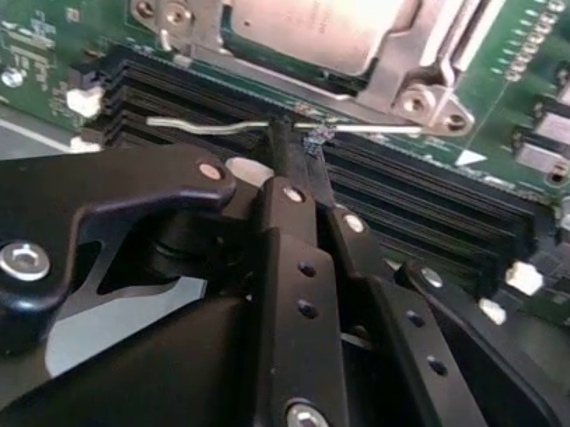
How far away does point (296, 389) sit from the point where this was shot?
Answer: 6.7 centimetres
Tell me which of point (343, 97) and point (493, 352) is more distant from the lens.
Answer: Point (343, 97)
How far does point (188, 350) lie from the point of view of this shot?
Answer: 7.5 centimetres
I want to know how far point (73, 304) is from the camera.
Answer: 9.3 centimetres
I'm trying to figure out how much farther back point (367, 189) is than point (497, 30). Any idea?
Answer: 4.4 centimetres
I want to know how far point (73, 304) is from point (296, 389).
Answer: 4.6 centimetres
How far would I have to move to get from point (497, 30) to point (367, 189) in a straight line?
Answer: 6.2 centimetres
